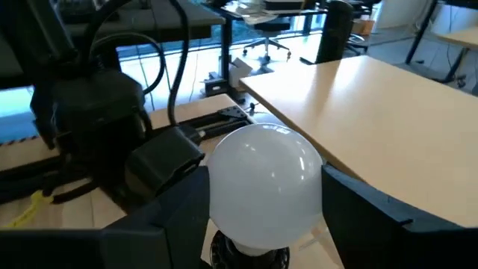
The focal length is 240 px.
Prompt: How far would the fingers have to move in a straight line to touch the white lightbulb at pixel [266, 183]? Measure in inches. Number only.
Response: 0.5

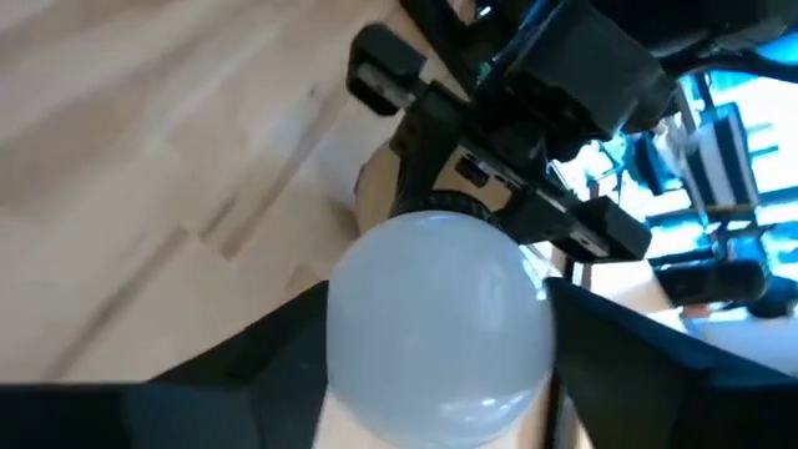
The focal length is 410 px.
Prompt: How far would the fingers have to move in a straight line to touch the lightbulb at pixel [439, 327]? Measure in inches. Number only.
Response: 1.1

